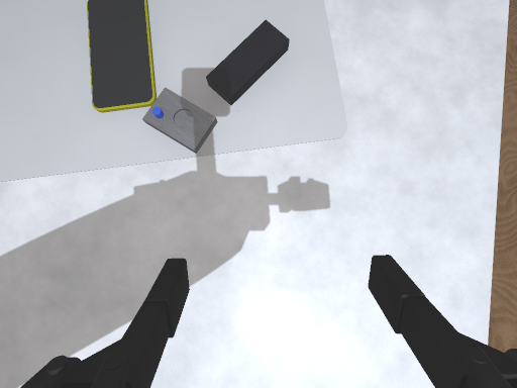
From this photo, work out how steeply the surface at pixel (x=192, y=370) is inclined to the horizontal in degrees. Roughly 0 degrees.
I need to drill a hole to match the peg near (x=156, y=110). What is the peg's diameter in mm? Roughly 9 millimeters.
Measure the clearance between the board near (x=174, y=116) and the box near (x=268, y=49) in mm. Roughly 24 millimeters.
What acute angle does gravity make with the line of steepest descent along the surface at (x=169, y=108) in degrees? Roughly 89 degrees.
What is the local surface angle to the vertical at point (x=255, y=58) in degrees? Roughly 90 degrees.
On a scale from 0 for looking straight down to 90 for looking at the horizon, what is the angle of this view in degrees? Roughly 9 degrees.
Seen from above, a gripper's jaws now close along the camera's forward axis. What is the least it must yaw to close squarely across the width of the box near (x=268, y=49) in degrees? Roughly 47 degrees.
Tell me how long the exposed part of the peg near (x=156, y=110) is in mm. Roughly 9 millimeters.
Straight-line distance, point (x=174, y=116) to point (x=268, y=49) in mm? Roughly 125 millimeters.
